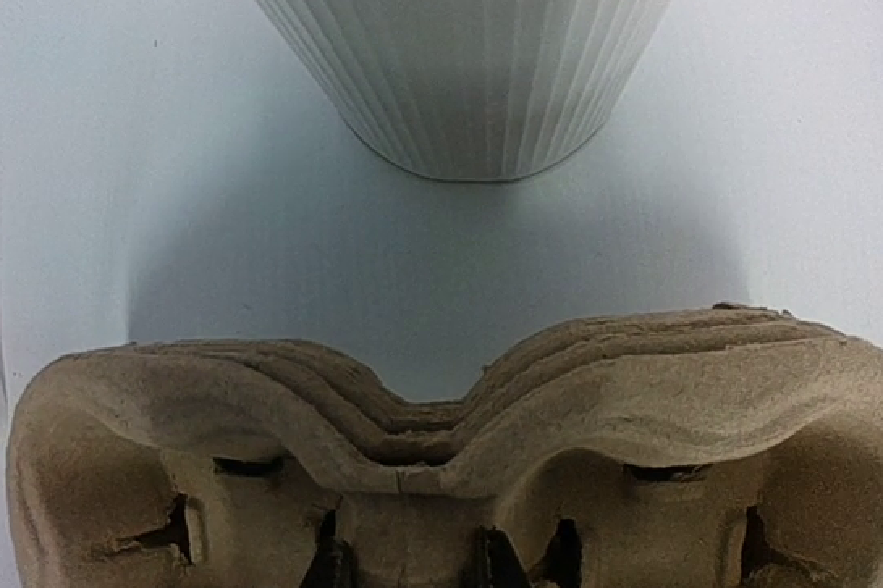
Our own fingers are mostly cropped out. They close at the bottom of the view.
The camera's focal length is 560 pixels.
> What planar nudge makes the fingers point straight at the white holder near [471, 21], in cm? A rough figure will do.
right by 1; up by 9
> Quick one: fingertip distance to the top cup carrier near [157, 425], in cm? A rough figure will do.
6
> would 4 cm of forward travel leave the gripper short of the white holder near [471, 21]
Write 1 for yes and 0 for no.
0
